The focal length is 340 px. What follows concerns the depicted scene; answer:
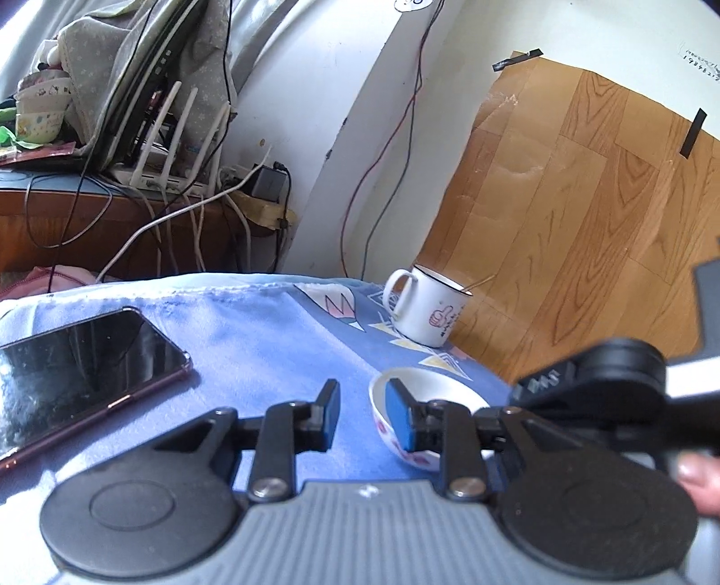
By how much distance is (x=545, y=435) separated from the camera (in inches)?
3.16

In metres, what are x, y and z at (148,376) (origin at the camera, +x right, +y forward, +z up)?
(-0.123, 0.155, -0.037)

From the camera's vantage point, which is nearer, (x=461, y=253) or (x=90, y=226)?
(x=90, y=226)

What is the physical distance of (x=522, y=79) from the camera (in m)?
0.443

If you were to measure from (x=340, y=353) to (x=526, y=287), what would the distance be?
1.119 ft

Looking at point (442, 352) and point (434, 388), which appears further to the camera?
point (442, 352)

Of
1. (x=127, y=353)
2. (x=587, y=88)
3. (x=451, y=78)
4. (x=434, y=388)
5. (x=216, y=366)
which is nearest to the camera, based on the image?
(x=127, y=353)

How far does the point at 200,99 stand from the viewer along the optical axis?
42.2 cm

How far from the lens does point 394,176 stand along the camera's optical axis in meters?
0.601

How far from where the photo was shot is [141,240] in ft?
1.140

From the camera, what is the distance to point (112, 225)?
308 mm

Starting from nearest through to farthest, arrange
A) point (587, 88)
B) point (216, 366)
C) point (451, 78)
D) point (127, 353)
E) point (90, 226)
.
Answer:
1. point (127, 353)
2. point (216, 366)
3. point (90, 226)
4. point (587, 88)
5. point (451, 78)

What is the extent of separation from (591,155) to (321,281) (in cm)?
45.5

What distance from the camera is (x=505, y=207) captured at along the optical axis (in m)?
0.490

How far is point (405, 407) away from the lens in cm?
11.2

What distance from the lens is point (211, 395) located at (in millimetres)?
180

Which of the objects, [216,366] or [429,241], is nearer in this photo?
[216,366]

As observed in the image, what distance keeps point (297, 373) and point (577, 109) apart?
56.8 centimetres

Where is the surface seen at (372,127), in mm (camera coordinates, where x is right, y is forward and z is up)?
(7, 530, 320)

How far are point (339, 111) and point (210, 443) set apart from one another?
0.556 meters

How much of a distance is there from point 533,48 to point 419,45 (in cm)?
22.0

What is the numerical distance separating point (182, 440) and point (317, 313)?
276 millimetres

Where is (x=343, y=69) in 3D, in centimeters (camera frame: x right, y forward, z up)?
(-4.5, 48.5, 42.8)
